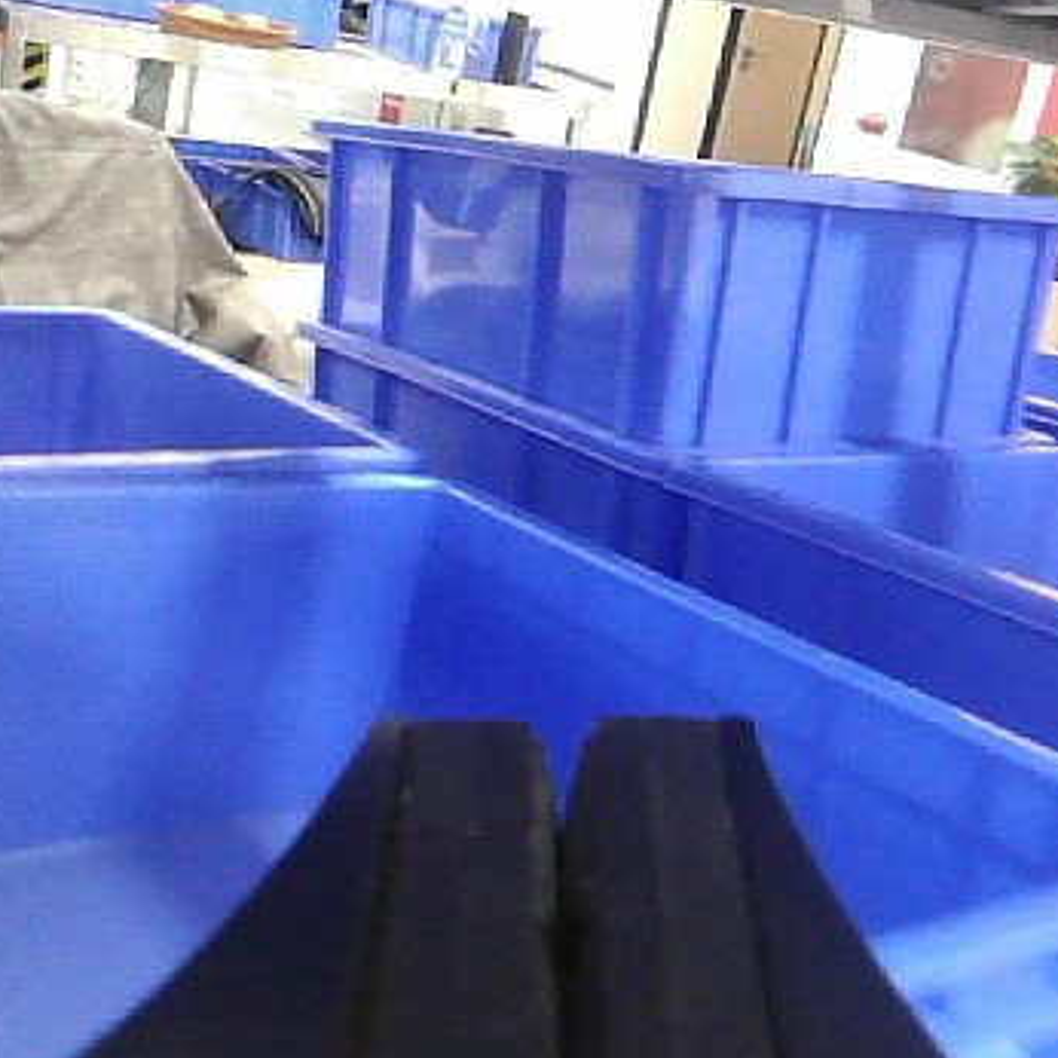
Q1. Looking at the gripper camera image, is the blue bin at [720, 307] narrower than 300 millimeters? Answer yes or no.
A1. Yes.

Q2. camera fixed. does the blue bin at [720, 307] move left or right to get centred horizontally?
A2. left

